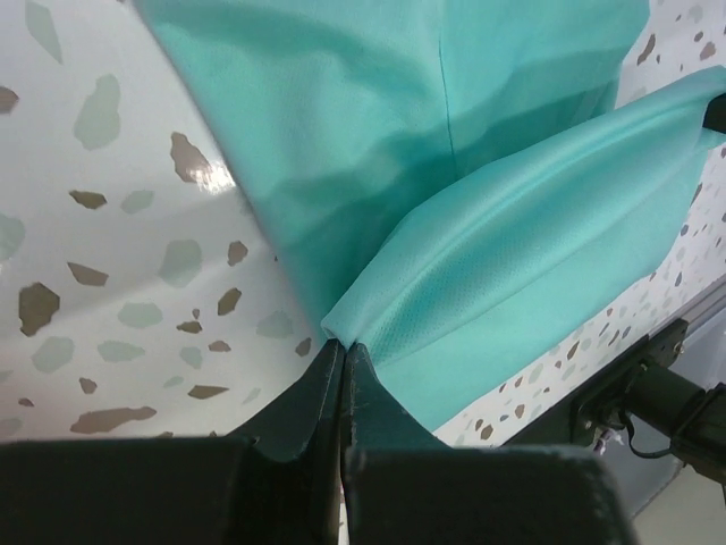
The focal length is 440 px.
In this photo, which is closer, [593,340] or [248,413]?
[248,413]

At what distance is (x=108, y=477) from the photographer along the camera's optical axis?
0.103 ft

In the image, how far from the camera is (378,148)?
0.619 feet

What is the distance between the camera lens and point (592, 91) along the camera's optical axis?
24.5 cm

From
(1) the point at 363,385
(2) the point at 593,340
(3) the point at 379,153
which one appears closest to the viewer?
(1) the point at 363,385

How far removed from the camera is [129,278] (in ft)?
0.546

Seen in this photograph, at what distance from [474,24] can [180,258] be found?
0.157 metres

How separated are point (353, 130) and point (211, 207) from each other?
0.211ft

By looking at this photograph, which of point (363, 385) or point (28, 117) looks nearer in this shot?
point (363, 385)

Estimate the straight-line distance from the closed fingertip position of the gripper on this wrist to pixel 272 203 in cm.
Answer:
7.0

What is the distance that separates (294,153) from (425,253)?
0.219ft

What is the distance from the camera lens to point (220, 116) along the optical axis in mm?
158

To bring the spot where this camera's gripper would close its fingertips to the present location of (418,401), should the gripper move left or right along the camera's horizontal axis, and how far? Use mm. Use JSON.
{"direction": "right", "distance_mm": 29}

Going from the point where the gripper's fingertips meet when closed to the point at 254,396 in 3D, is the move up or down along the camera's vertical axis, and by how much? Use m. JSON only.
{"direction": "down", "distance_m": 0.037}

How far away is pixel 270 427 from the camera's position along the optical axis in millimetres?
77

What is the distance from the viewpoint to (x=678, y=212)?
0.787 feet

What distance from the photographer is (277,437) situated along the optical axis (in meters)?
0.071

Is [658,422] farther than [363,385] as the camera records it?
Yes

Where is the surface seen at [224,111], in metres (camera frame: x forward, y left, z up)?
(0.157, 0.052, 0.059)

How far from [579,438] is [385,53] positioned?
0.467 m

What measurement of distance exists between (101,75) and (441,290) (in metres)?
0.129

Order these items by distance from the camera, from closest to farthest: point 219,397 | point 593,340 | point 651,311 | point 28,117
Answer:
point 28,117, point 219,397, point 593,340, point 651,311

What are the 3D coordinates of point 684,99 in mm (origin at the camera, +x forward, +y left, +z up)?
(206, -148, 83)

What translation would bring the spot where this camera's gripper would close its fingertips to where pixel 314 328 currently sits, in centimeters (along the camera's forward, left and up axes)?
(7.8, 2.0, -0.2)

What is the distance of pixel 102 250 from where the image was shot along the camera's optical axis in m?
0.157

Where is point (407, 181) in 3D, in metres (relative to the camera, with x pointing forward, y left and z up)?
(0.203, -0.017, 0.044)
